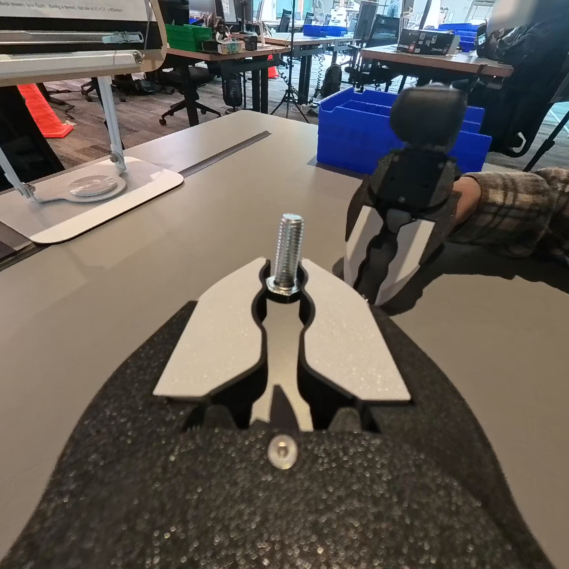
For point x=279, y=365 versus point x=396, y=42, closer to the camera is point x=279, y=365.
From the viewpoint of this photo, point x=549, y=351 is 0.24 m away.
Between point x=287, y=41 and point x=342, y=185, the greater distance from the camera belongs to point x=287, y=41.
In camera coordinates, point x=61, y=155 has a depth of 2.13 m.
The distance separating point x=279, y=365 and point x=287, y=41 is roughly 3.49 m.
From the lens, point x=330, y=50 is about 3.53 m away.
